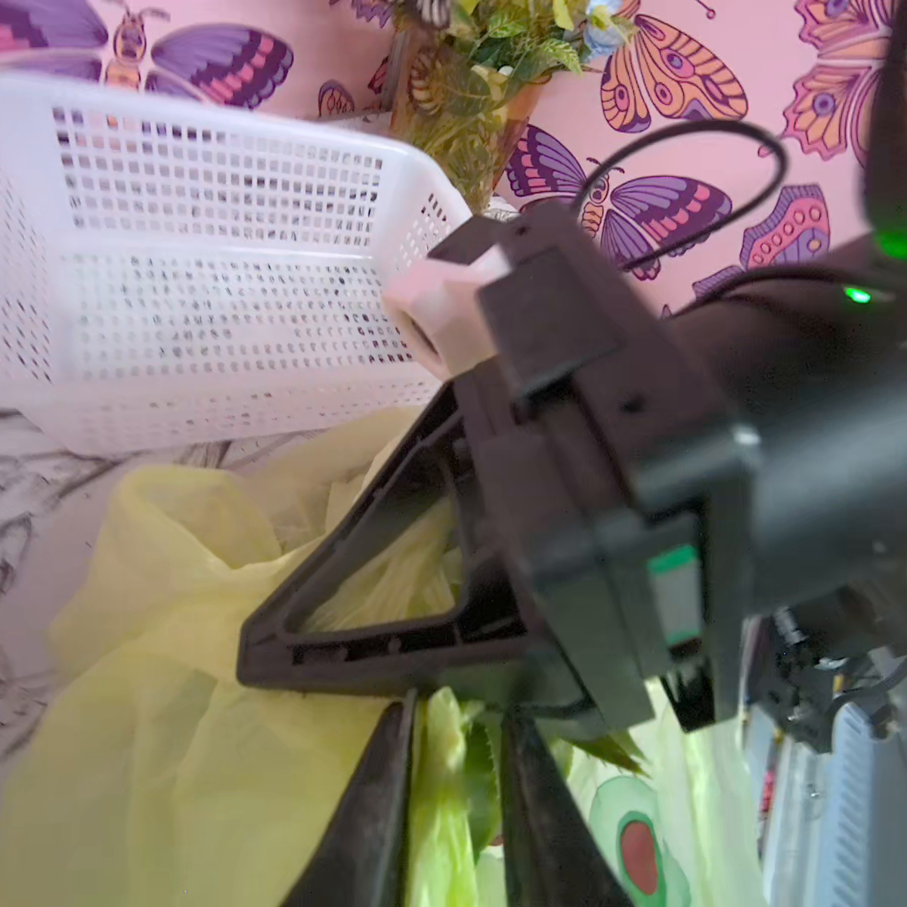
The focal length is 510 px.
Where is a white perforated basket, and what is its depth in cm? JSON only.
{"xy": [159, 250], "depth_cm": 43.0}
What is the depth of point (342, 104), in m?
0.706
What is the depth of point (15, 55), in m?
0.408
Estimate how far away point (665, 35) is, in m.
0.563
